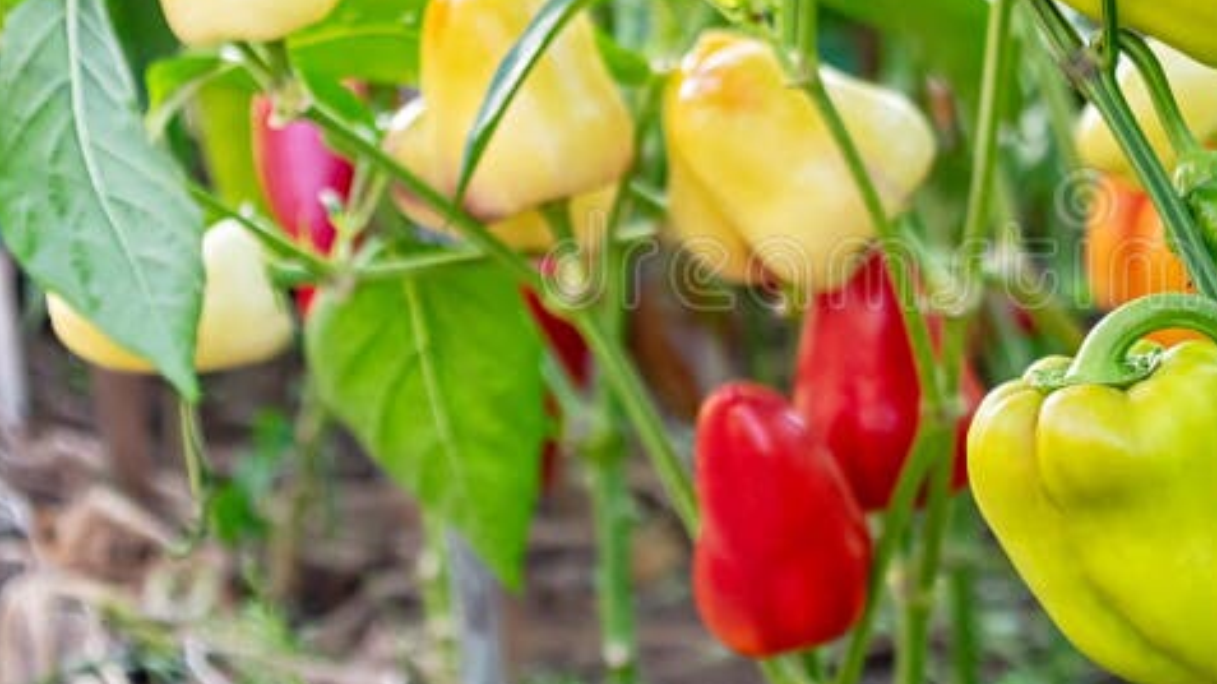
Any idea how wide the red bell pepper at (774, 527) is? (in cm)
About 5.5 cm, judging by the image.
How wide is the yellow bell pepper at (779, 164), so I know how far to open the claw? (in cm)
Somewhere near 7.1 cm.
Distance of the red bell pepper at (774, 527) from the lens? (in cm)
Somewhere near 108.5 cm.
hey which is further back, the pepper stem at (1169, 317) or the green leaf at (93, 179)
It's the green leaf.
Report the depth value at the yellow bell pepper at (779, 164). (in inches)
Roughly 41.6 in.
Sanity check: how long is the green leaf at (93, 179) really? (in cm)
Maybe 11.7 cm.
